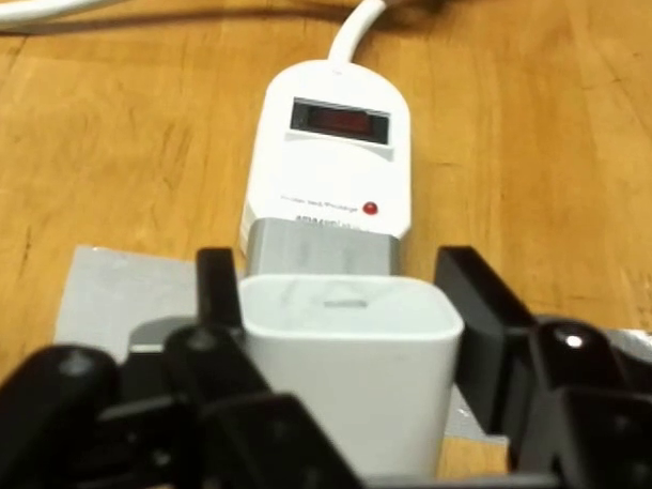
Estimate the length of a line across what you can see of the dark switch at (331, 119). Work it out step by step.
Real size ≈ 3.2 cm
Edge pixels: (292, 113), (388, 129)
Size in the image = √((388 − 292)² + (129 − 113)²) = 97 px
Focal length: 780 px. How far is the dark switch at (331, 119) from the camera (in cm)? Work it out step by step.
Depth = focal length × real size / size in the image = 780 × 3.2 / 97 = 25.7 cm
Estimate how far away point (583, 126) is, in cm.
31.6
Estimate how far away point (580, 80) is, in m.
0.334
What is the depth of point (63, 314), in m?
0.244
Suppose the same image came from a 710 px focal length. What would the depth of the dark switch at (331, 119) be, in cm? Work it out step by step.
Depth = focal length × real size / size in the image = 710 × 3.2 / 97 = 23.4 cm
